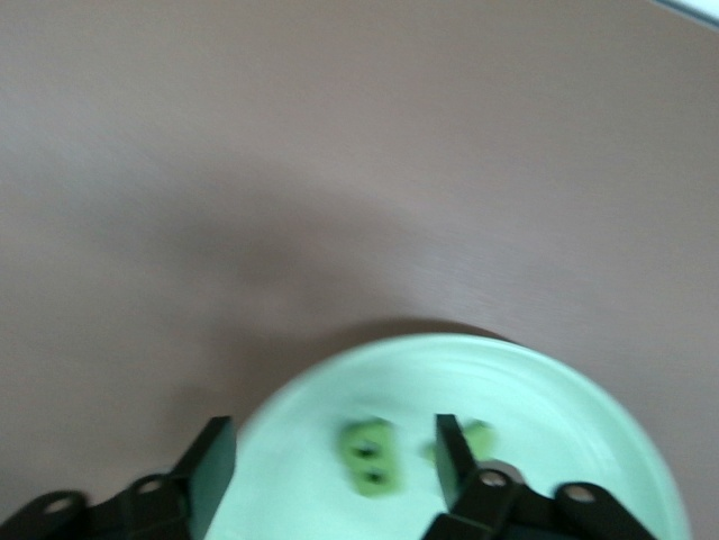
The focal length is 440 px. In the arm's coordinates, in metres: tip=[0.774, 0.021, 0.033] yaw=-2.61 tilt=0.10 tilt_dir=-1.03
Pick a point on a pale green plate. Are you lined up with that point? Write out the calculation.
Pale green plate: pixel (563, 432)
Spot straight below the gripper: (336, 411)
Error right in the image ≈ 0.099 m
Error up in the image ≈ -0.012 m
Image right, in the arm's axes = (cos(yaw), sin(yaw)) = (cos(-2.61), sin(-2.61)) = (-0.862, -0.507)
Image up, in the arm's axes = (-sin(yaw), cos(yaw)) = (0.507, -0.862)
Move = error right × image right + error up × image up = 0.099 × (-0.862, -0.507) + (-0.012) × (0.507, -0.862) = (-0.091, -0.040) m
Goal = tip + move = (0.774, 0.021) + (-0.091, -0.040) = (0.683, -0.019) m
Length of the move = √((-0.091)² + (-0.040)²) = 0.099 m
Lined up (within 0.02 m)? 0.099 ≥ 0.02, so no
